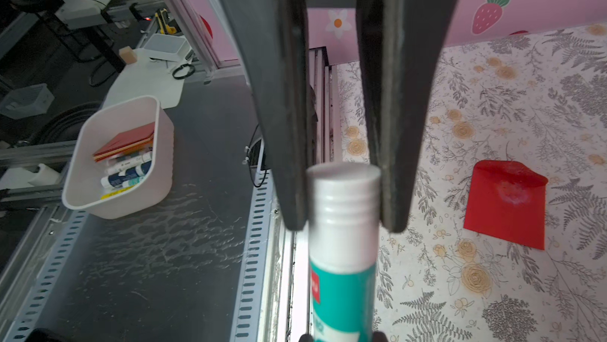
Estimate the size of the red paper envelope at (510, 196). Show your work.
Real size ≈ 11.2 cm
Edge pixels: (503, 239), (516, 161)
Apparent size = sqrt((516 - 503)^2 + (239 - 161)^2) = 79 px
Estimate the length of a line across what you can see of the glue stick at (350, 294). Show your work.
Real size ≈ 1.7 cm
Edge pixels: (311, 296), (373, 294)
Apparent size = sqrt((373 - 311)^2 + (296 - 294)^2) = 62 px
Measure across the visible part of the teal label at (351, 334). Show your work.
Real size ≈ 1.7 cm
Edge pixels: (313, 333), (372, 335)
Apparent size = sqrt((372 - 313)^2 + (335 - 333)^2) = 59 px
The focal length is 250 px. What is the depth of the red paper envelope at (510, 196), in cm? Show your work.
Distance from the camera = focal length * real size / apparent size = 250 * 11.2 / 79 = 35.4 cm
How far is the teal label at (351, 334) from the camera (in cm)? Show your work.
Distance from the camera = focal length * real size / apparent size = 250 * 1.7 / 59 = 7.2 cm
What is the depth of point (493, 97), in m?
0.487
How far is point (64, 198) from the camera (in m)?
0.401
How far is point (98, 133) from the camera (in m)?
0.491
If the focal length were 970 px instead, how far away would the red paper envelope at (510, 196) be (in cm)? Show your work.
Distance from the camera = focal length * real size / apparent size = 970 * 11.2 / 79 = 137.5 cm
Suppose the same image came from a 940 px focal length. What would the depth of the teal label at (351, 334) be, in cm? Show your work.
Distance from the camera = focal length * real size / apparent size = 940 * 1.7 / 59 = 27.1 cm
